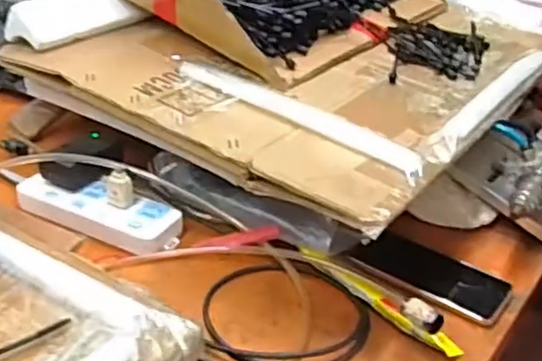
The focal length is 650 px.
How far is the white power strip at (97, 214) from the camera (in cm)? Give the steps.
Edges: (17, 185), (179, 242)
Actual size ≈ 20.3 cm
Apparent size = sqrt((179 - 17)^2 + (242 - 185)^2) = 172 px
Distance = focal length * actual size / apparent size = 650 * 20.3 / 172 = 76.7 cm
